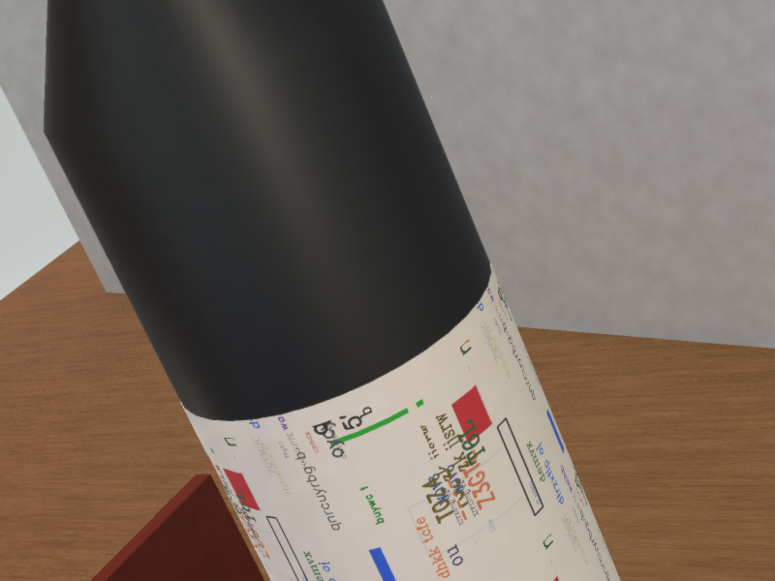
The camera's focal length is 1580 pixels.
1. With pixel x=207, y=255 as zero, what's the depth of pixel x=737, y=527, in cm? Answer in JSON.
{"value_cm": 260}
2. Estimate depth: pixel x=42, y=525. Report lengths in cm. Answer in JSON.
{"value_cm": 419}
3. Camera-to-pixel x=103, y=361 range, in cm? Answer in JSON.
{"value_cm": 515}
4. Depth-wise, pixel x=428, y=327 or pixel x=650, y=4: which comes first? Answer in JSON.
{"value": "pixel x=428, y=327"}
